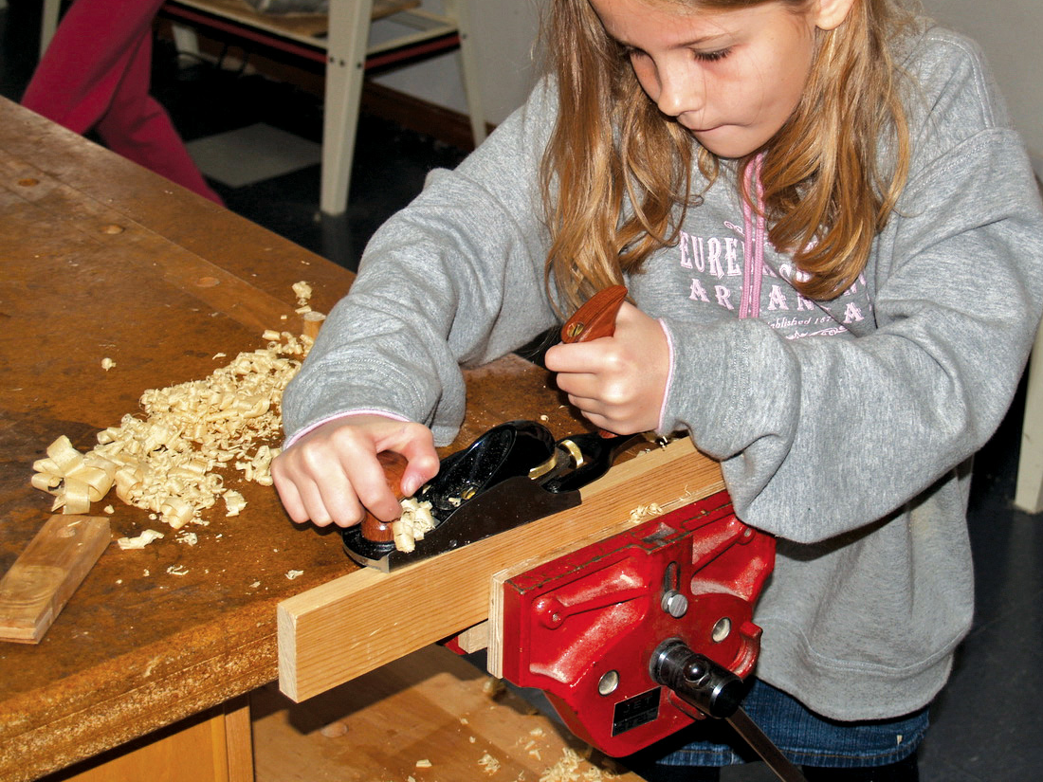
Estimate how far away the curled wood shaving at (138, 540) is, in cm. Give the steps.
Edges: (119, 547), (162, 533)
Actual size ≈ 3.3 cm
Size in pixels = sqrt((162 - 119)^2 + (547 - 533)^2) = 45 px
Focal length ≈ 1180 px
Distance = focal length * actual size / size in pixels = 1180 * 3.3 / 45 = 86.5 cm
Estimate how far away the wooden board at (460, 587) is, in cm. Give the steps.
Edges: (277, 663), (723, 483)
Actual size ≈ 32.3 cm
Size in pixels = sqrt((723 - 277)^2 + (663 - 483)^2) = 481 px
Distance = focal length * actual size / size in pixels = 1180 * 32.3 / 481 = 79.2 cm
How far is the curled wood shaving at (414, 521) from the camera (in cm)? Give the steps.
Edges: (411, 497), (411, 551)
Actual size ≈ 3.7 cm
Size in pixels = 551 - 497 = 54 px
Distance = focal length * actual size / size in pixels = 1180 * 3.7 / 54 = 80.9 cm
